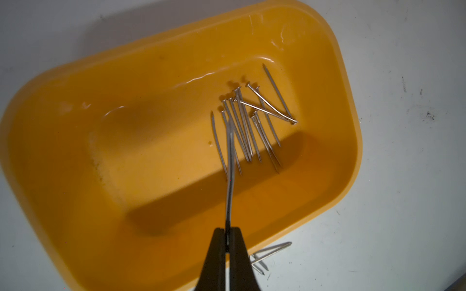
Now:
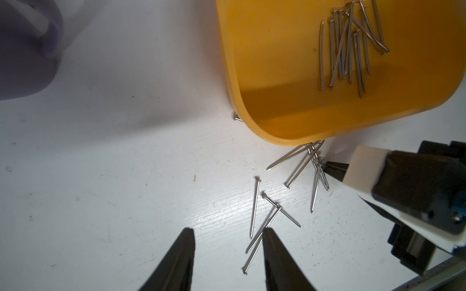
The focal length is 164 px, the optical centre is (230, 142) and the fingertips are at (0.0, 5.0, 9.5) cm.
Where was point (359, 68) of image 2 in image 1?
[267, 146]
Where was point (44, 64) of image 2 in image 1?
out of view
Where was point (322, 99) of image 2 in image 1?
[234, 187]
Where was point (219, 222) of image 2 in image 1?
out of view
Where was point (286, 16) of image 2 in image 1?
[168, 119]
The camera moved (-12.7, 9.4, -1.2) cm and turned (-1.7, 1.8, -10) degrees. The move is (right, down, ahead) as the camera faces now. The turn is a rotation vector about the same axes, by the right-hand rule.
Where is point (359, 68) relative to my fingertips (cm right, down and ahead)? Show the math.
Same point in image 1: (267, 146)
Lens distortion: small
Without the rotation = (267, 146) rotated by (1.7, -1.8, 10) degrees = (261, 147)
Parallax in x = 261 − 359 = -98 px
Pixels from centre = 261 − 230 = 31 px
Depth = (focal length × move right − pixels from centre × move ahead) / parallax = (164 × (-12.7) − 31 × (-1.2)) / (-98) = (-2082.8 − (-37.2)) / (-98) = -2045.6 / (-98) = 20.9 cm
Right of the camera ≈ 16.5 cm
Down from the camera ≈ -8.8 cm
Offset = (right, down, depth) − fingertips = (16.5, -8.8, 20.9) − (0.0, 5.0, 9.5) = (16.5, -13.8, 11.4) cm
Between the fingers? no
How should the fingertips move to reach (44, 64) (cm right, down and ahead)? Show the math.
Same point in image 1: out of view, so can't triangulate
Estimated depth ≈ 13.2 cm
Right of the camera ≈ -15.0 cm
Down from the camera ≈ -5.9 cm
Offset = (right, down, depth) − fingertips = (-15.0, -5.9, 13.2) − (0.0, 5.0, 9.5) = (-15.0, -10.9, 3.7) cm
Between the fingers? no
